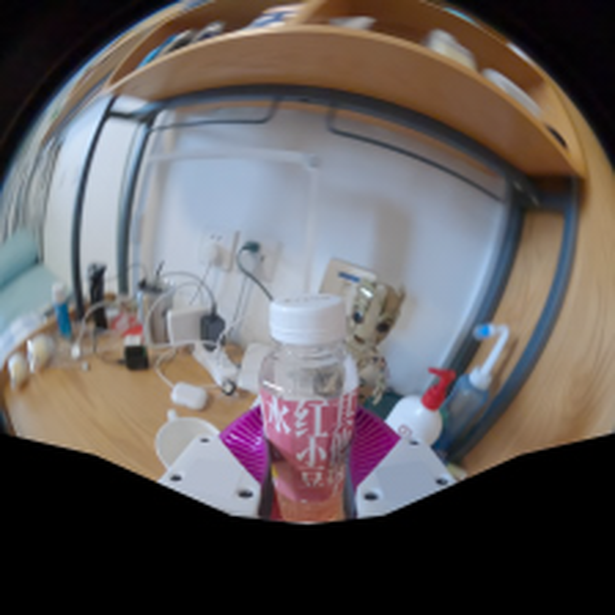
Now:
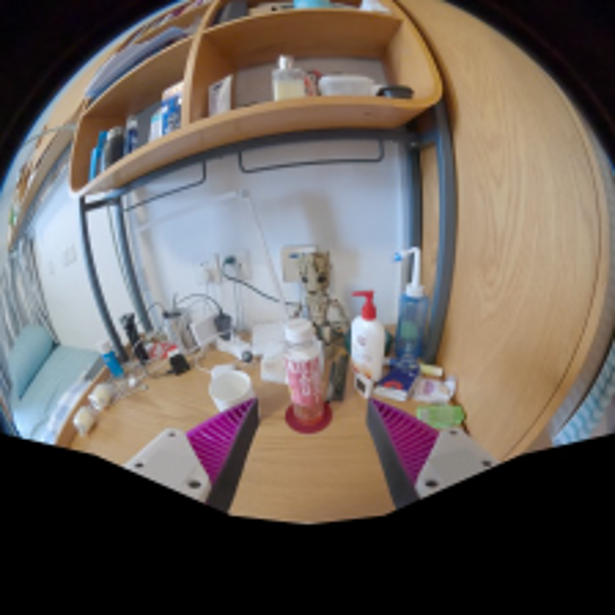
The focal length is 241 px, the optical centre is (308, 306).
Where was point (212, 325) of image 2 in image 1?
[197, 325]
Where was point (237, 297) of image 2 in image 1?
[242, 299]
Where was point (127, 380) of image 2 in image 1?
[71, 346]
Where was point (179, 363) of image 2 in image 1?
[135, 357]
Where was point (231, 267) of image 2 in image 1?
[251, 257]
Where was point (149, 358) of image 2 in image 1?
[107, 329]
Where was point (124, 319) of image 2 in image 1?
[93, 269]
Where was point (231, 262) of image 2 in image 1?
[253, 250]
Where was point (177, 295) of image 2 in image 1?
[163, 264]
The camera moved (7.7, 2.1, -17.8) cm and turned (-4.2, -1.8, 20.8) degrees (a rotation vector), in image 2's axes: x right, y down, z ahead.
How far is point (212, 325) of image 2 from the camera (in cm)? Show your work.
Same point in image 1: (197, 325)
Lens distortion: too large to triangulate
Depth ≈ 60.0 cm
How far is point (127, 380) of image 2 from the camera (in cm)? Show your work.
Same point in image 1: (71, 346)
Lens distortion: too large to triangulate
Depth ≈ 48.8 cm
